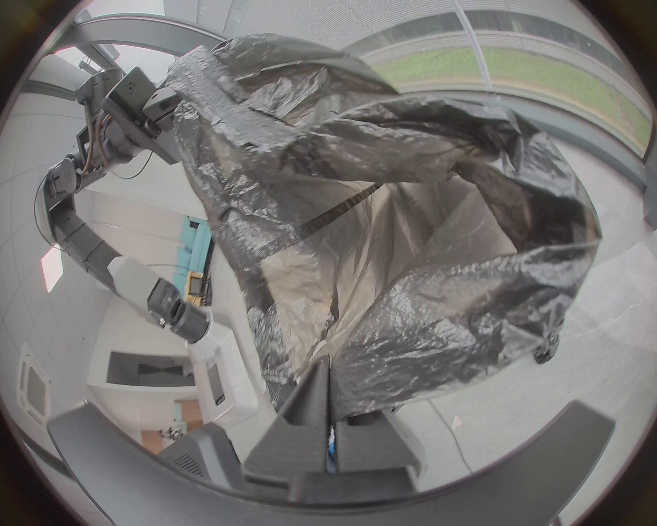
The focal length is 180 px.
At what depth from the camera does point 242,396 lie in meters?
0.25

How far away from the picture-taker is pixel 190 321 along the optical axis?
32.1 cm

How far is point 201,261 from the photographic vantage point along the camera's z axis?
3347 mm

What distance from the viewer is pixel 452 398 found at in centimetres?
32.1

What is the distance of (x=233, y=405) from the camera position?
0.765ft

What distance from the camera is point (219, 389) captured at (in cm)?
26.4

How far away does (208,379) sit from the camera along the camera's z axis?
0.29 m

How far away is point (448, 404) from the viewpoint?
0.32 metres

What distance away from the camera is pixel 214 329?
348 mm
